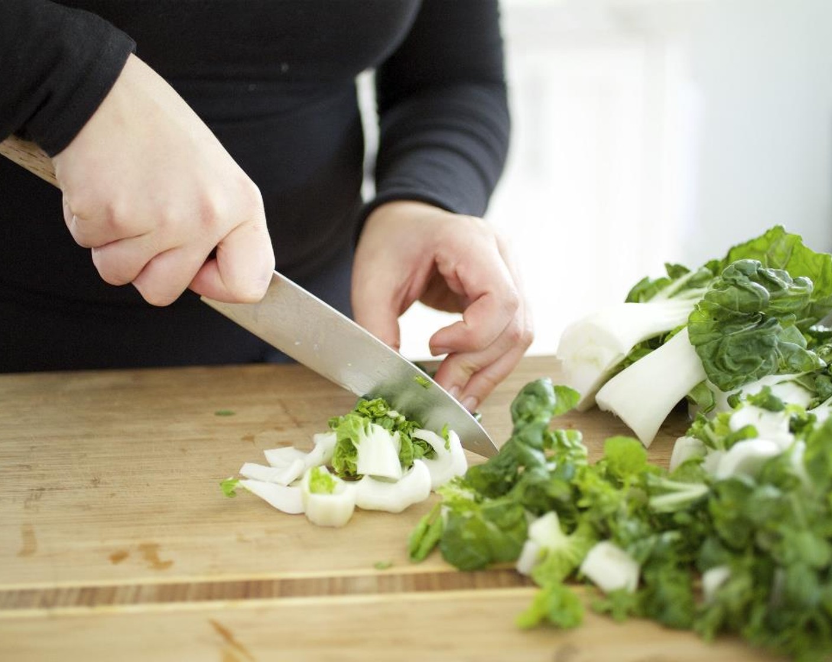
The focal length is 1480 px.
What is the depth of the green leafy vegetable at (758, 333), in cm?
75.1
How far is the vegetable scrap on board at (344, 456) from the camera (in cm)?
73.7
